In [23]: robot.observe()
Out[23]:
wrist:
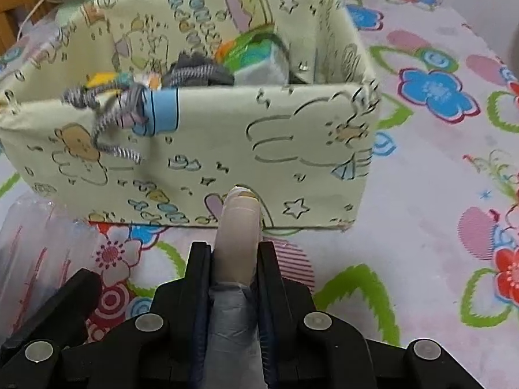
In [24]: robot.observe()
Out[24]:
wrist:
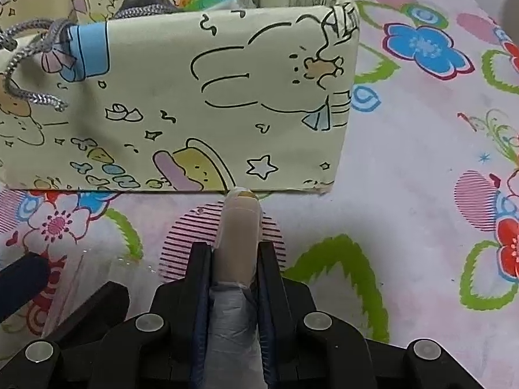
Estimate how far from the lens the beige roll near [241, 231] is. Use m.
0.112 m

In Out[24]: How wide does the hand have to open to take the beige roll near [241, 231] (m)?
0.014 m

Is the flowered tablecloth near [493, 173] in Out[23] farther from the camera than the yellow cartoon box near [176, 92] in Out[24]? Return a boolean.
true

